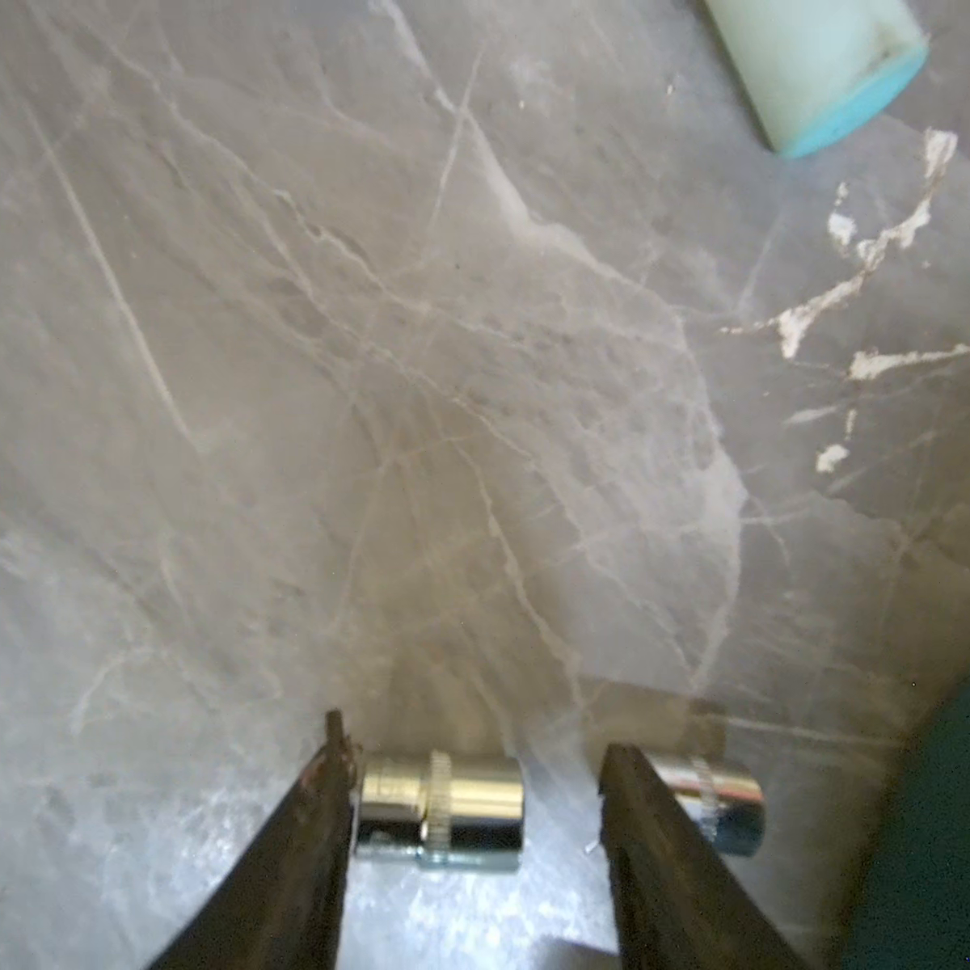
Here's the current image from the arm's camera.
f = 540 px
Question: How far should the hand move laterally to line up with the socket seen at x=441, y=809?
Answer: Left 0.2 inches.

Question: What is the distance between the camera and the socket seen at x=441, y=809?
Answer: About 3.8 inches.

